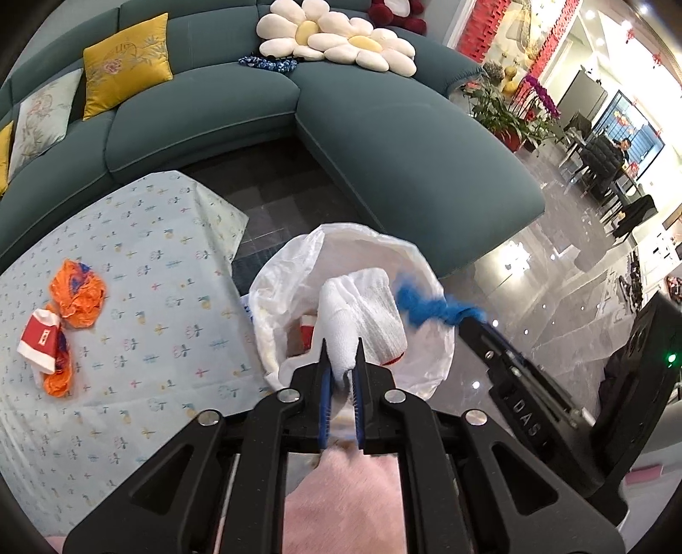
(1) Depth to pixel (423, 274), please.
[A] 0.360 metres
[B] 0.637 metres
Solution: [A]
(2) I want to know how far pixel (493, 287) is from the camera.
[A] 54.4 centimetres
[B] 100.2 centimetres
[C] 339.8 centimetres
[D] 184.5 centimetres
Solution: [B]
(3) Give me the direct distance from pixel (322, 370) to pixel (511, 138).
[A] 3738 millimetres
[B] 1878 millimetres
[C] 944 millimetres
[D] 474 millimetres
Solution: [B]
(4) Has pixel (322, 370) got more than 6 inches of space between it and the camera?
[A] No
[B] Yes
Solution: [A]
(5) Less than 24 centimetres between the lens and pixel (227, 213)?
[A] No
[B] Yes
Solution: [A]
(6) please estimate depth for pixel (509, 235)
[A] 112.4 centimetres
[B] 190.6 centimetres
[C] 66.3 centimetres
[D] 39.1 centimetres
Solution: [C]
